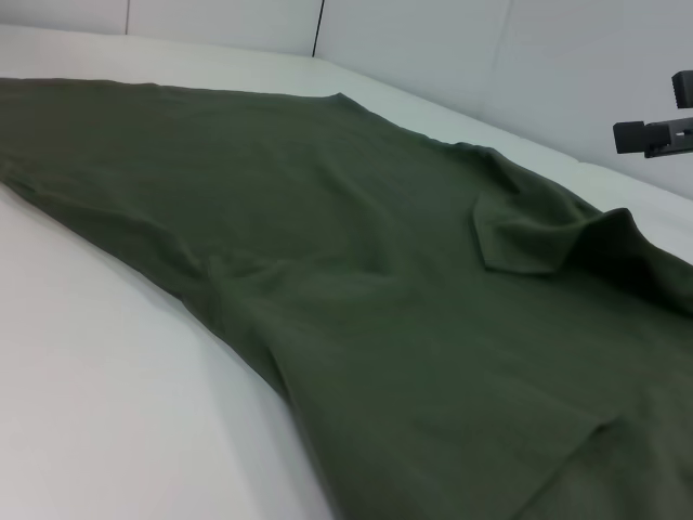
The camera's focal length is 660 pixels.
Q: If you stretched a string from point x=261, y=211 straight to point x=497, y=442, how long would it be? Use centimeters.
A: ~24.6 cm
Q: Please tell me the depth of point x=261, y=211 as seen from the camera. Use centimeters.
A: ~46.4 cm
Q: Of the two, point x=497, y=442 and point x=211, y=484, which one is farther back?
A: point x=497, y=442
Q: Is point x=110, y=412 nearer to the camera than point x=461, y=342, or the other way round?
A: point x=110, y=412
